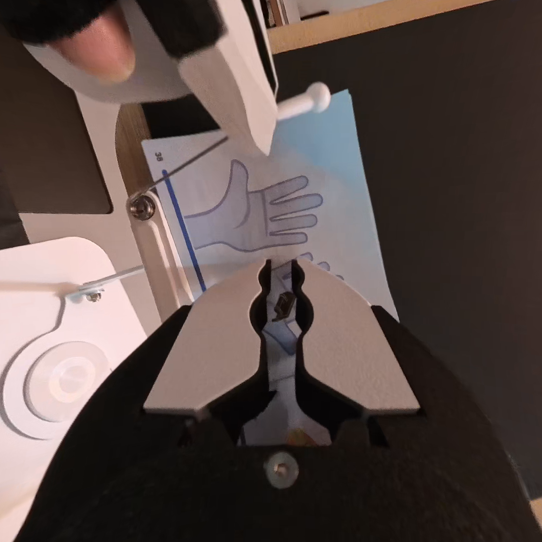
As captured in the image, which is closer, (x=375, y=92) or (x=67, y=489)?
(x=67, y=489)

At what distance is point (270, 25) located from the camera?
1.427 m

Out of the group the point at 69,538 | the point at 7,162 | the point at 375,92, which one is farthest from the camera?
the point at 7,162

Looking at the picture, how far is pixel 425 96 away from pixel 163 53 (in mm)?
137

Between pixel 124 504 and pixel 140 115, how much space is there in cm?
15.7

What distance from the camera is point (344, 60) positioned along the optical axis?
0.473ft

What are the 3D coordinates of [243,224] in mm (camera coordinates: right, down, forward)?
(-14, -24, 141)

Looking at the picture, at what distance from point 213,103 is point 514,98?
0.173 meters

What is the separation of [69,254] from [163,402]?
0.256m

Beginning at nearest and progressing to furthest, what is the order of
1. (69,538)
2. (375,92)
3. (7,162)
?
(69,538) → (375,92) → (7,162)

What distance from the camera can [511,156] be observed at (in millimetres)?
150

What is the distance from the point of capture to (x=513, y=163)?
150 millimetres

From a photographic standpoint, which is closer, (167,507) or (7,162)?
(167,507)

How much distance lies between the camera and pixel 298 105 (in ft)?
0.361

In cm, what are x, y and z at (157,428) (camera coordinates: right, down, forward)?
(-2.5, 3.5, 6.0)

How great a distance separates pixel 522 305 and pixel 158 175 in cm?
21.5

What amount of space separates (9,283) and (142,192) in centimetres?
16.9

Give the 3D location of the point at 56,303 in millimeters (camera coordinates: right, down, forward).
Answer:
(-182, 28, 240)

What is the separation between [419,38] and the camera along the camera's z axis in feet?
0.475

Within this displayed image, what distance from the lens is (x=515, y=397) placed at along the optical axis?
15.7 cm

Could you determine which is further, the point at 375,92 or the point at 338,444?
the point at 375,92

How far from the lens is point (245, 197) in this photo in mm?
141

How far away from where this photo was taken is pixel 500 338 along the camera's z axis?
0.155 meters
